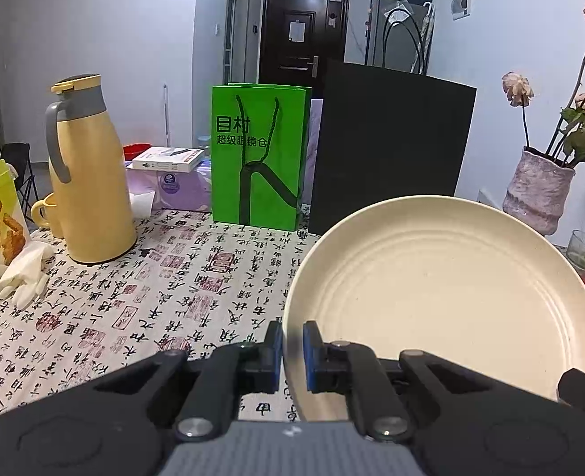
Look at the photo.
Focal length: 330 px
How much depth separates the surface at (313, 234) from the surface at (463, 63)?
118.6 cm
What's the extra depth of the surface at (23, 347) beyond the surface at (211, 381)?
26.7 cm
What's the depth to the surface at (490, 39)?
140.7 cm
Calculate the distance from the surface at (463, 63) to the surface at (313, 234).
203.3 cm
What's the depth of the surface at (125, 238) in this frame?
56.2 cm
does the surface at (350, 31) sit further than 300 cm away from the lens
yes
